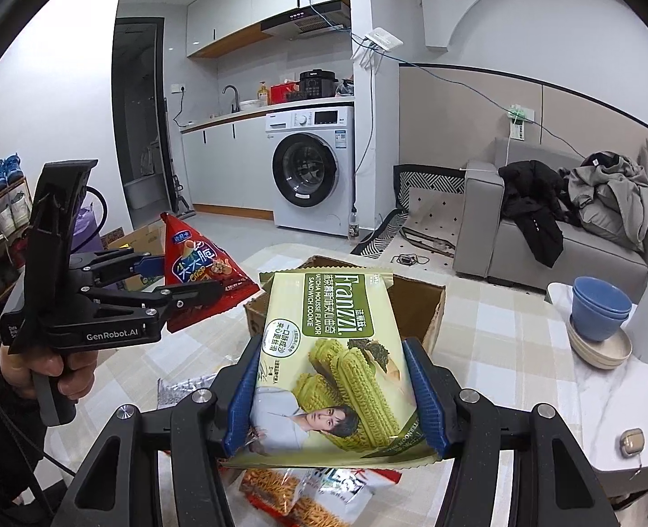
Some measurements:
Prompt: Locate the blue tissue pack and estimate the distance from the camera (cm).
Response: No blue tissue pack in view.

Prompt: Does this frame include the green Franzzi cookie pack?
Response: Yes.

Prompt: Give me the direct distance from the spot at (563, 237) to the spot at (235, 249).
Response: Roughly 217.7 cm.

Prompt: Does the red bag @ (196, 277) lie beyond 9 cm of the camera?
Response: Yes.

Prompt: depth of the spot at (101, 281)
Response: Roughly 15.5 cm.

